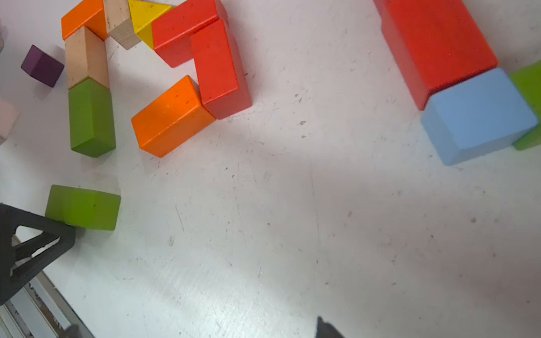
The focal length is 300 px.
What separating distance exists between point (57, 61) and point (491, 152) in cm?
39.3

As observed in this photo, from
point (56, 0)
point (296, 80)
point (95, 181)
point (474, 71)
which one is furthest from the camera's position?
point (56, 0)

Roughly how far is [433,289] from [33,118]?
0.406 meters

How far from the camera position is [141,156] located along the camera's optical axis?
0.252m

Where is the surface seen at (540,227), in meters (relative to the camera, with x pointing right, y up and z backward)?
(0.128, -0.027, -0.181)

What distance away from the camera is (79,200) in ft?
0.740

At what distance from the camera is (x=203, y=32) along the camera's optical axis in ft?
0.746

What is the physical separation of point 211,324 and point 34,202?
234 millimetres

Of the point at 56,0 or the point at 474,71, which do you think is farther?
the point at 56,0

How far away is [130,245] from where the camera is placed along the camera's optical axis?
9.20 inches

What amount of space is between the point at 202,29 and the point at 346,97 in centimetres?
11.8

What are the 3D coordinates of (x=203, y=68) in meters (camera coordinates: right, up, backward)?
(-0.052, 0.071, -0.220)

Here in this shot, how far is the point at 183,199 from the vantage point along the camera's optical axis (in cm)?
23.1

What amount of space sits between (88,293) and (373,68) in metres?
0.279

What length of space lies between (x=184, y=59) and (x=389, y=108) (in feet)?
0.548

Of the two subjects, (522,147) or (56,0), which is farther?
(56,0)

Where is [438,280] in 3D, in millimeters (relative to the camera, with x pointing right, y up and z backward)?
(86, -56, -184)

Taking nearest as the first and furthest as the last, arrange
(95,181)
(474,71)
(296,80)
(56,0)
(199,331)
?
(474,71) → (199,331) → (296,80) → (95,181) → (56,0)

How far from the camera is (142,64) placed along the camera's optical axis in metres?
0.277

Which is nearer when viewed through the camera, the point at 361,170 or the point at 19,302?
the point at 361,170

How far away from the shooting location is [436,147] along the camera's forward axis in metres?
0.195

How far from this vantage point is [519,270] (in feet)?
0.584

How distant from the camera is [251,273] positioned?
0.675 ft
